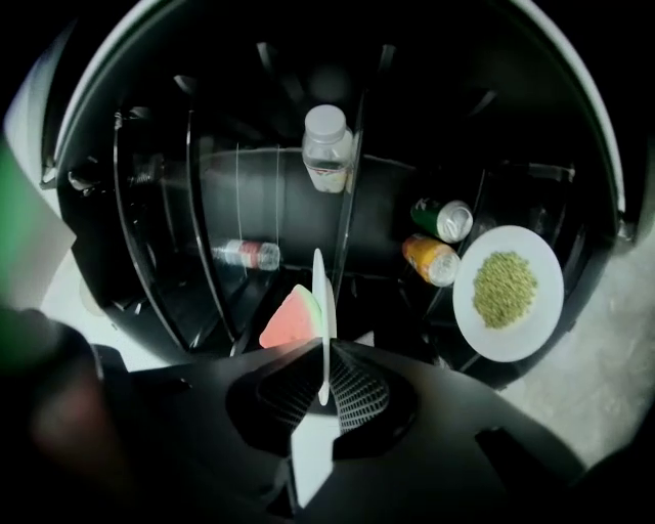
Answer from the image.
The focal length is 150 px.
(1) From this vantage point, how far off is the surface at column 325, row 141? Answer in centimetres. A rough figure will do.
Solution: 13 centimetres
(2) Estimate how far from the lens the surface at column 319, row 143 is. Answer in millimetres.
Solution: 138 millimetres
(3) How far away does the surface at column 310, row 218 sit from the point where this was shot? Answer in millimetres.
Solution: 335 millimetres
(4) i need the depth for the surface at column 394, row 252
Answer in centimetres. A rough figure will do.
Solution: 35 centimetres
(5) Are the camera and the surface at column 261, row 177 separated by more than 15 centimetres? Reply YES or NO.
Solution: YES
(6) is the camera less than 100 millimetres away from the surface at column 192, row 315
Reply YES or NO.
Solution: NO
